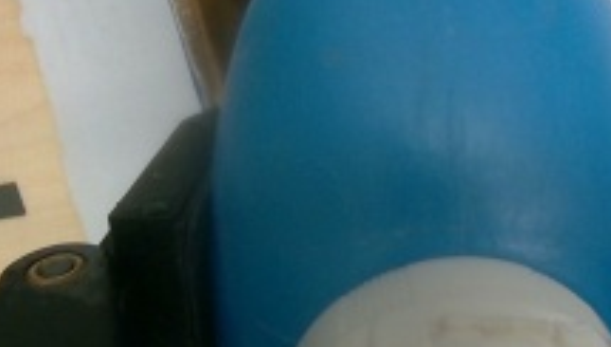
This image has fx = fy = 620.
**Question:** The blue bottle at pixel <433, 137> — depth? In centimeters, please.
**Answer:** 6.8 centimeters.

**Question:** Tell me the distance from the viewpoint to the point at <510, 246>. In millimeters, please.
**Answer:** 67 millimeters.

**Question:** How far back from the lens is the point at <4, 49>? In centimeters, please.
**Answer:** 35.1 centimeters.

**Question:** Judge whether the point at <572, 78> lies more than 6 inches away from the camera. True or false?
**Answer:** False.

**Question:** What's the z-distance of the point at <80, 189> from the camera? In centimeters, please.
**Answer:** 36.2 centimeters.

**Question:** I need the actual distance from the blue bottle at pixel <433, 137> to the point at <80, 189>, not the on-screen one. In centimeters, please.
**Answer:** 32.5 centimeters.

